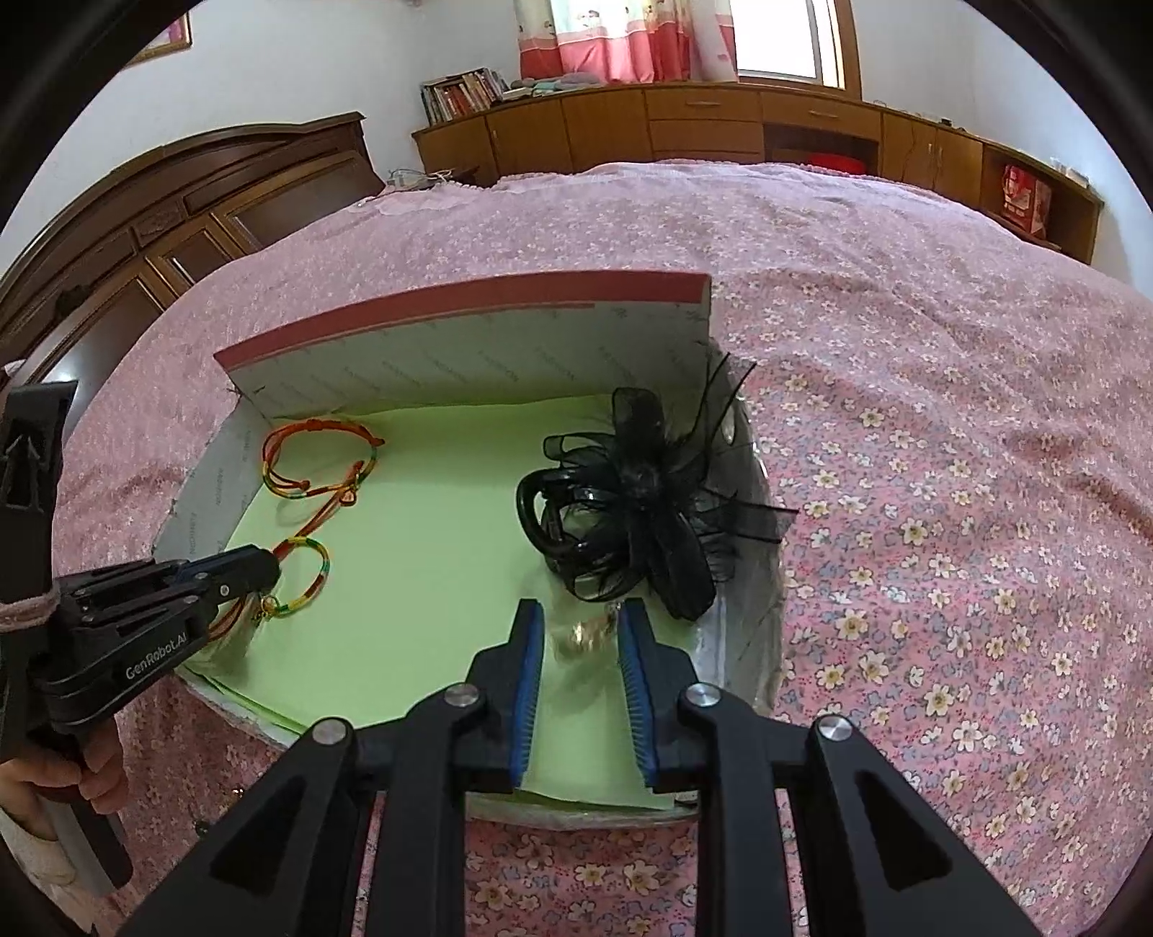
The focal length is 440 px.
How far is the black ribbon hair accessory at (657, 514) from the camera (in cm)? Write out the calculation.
True size ~ 8.2 cm
Opposite edges: (619, 388), (690, 620)
Apparent size = sqrt((690 - 619)**2 + (620 - 388)**2) = 243 px
Depth = focal length * true size / apparent size = 440 * 8.2 / 243 = 14.8 cm
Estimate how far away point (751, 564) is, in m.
0.119
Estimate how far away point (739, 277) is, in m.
0.266
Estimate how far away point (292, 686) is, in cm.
14.9
